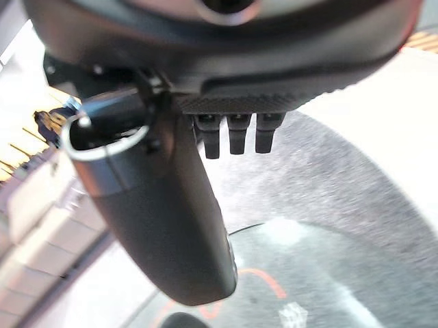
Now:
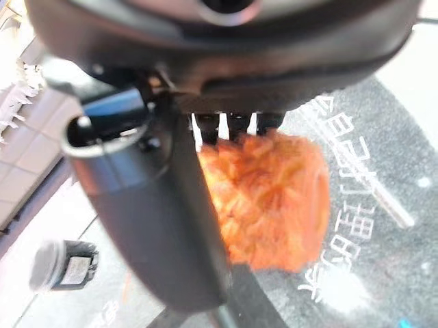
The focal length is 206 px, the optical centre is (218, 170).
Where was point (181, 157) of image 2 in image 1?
on the gripper
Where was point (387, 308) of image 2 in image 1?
out of view
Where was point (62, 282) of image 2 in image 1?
out of view
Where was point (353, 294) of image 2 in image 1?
out of view
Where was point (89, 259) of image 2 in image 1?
out of view
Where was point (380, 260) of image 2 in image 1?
out of view
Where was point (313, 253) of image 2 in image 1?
out of view
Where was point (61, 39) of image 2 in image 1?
on the gripper
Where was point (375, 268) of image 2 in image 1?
out of view
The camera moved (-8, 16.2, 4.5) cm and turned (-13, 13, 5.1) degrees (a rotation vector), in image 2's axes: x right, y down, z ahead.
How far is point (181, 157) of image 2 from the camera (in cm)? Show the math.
Match in image 1: it moves with the camera, so can't triangulate
Depth ≈ 5.5 cm
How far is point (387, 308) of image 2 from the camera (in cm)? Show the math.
Match in image 1: out of view, so can't triangulate
Depth ≈ 11.6 cm
